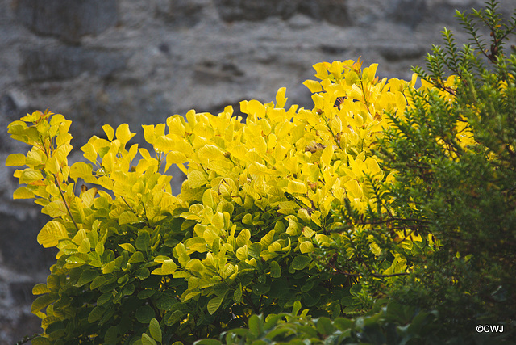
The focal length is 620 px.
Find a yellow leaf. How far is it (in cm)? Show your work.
Position in the image: (52, 233)
Edges: (38, 242), (64, 225)
Apparent size = √((64 - 38)² + (242 - 225)²) = 31 px
Actual size ≈ 5.4 cm
Distance from the camera = focal length · actual size / apparent size = 620 · 5.4 / 31 = 108.0 cm
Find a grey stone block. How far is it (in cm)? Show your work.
Position in the image: (68, 63)
Edges: (21, 65), (126, 61)
Apparent size = √((126 - 21)² + (65 - 61)²) = 105 px
Actual size ≈ 32.0 cm
Distance from the camera = focal length · actual size / apparent size = 620 · 32.0 / 105 = 189.0 cm
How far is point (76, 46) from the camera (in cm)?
189.8
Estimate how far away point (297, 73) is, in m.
1.952
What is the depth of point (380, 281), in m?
0.928
